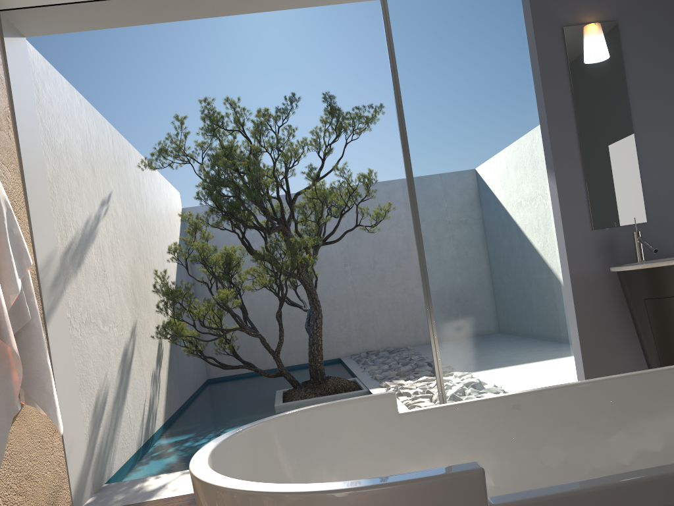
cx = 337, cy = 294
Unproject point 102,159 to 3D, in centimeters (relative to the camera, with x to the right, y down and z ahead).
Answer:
(-208, -121, 516)

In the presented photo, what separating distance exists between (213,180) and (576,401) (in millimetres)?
3953

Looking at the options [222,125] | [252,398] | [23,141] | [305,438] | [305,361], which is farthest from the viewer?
[305,361]

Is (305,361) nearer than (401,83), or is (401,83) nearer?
(401,83)

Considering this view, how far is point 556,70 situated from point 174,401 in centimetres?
509

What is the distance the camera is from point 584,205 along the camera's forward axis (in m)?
3.62

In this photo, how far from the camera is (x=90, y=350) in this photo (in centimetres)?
413

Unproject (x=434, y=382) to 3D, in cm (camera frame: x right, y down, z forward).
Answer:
(99, 88, 588)

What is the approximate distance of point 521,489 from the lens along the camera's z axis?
1.93m

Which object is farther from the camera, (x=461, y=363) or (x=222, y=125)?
(x=222, y=125)

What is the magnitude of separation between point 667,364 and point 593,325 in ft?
1.83

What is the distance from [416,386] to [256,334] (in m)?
1.84

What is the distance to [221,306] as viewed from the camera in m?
6.42

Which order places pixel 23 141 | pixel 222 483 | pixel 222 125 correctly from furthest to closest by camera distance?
pixel 222 125 > pixel 23 141 > pixel 222 483

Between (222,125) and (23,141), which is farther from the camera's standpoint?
(222,125)

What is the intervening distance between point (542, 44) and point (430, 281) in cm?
161

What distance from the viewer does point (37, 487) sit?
3.04 metres

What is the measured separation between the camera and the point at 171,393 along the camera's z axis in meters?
6.52

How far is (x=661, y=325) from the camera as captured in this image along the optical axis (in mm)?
3087

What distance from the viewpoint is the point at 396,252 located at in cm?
957

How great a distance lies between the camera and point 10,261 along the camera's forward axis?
9.37 feet

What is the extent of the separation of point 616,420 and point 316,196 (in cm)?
386

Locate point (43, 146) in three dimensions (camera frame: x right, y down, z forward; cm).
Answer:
(-193, -98, 383)
